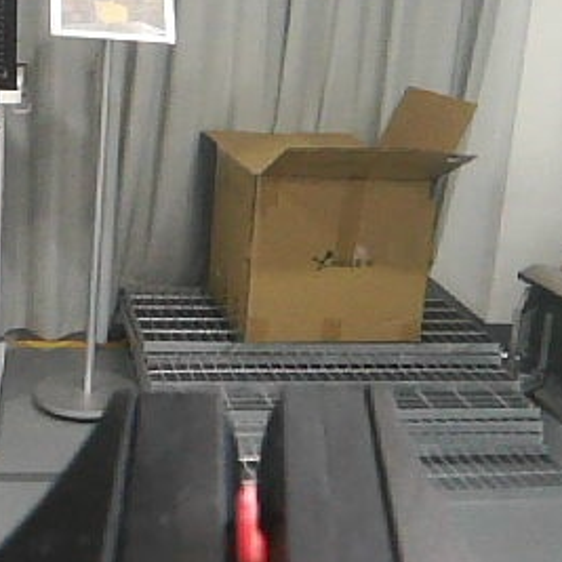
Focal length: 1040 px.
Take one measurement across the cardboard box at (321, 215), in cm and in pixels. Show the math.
Real size ≈ 62.0 cm
Edge pixels: (212, 217), (435, 214)
Apparent size = √((435 - 212)² + (217 - 214)²) = 223 px
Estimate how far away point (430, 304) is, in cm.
307.7
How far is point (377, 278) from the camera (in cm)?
265.1
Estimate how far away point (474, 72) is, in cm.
314.9
